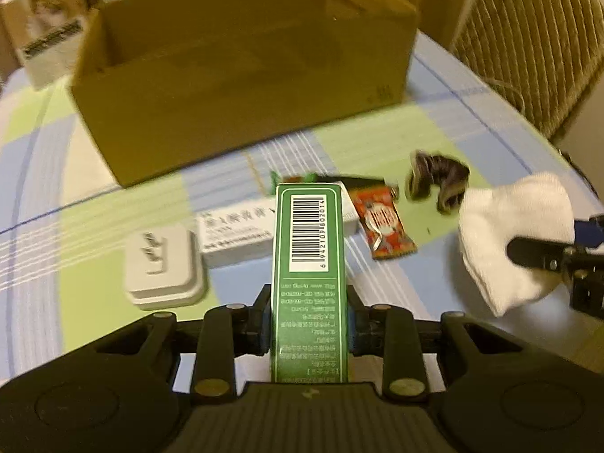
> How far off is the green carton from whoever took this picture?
I'd say 0.121 meters.
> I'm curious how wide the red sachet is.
About 0.033 meters, judging by the image.
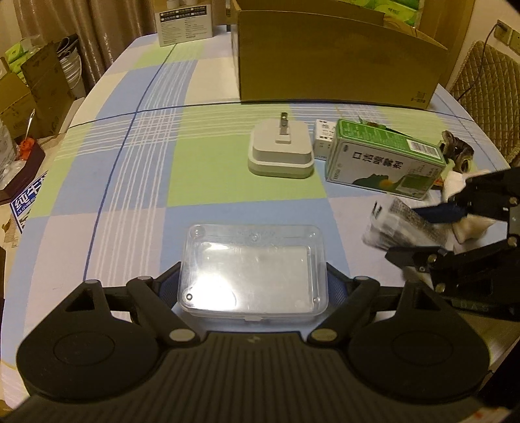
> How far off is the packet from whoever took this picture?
I'd say 0.165 meters.
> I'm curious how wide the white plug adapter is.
About 0.059 meters, judging by the image.
